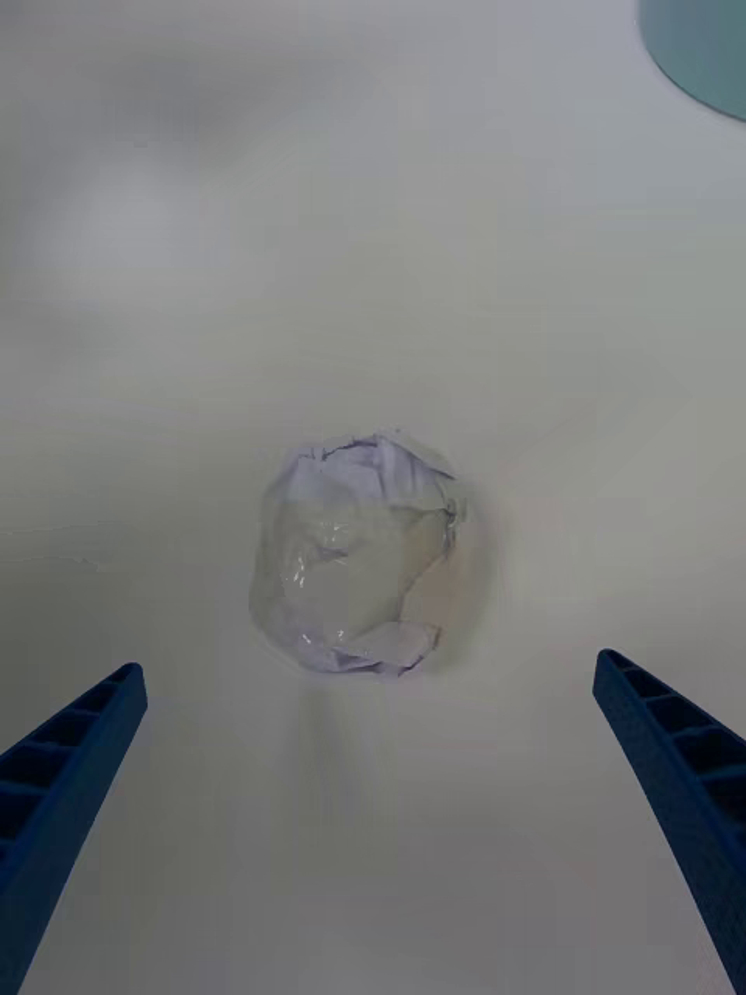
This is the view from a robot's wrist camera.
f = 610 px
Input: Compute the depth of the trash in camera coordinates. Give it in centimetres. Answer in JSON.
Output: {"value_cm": 17.1}
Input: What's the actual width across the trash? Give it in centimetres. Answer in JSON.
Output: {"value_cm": 5.6}
